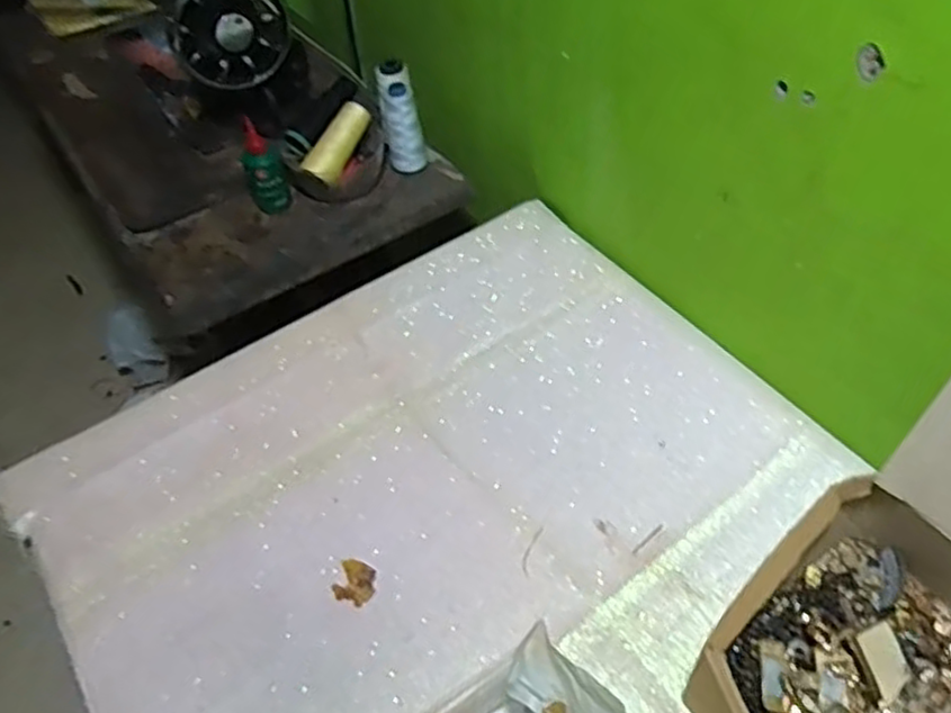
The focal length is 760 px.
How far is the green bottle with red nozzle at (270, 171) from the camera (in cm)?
90.1
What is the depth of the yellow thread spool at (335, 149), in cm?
93.5
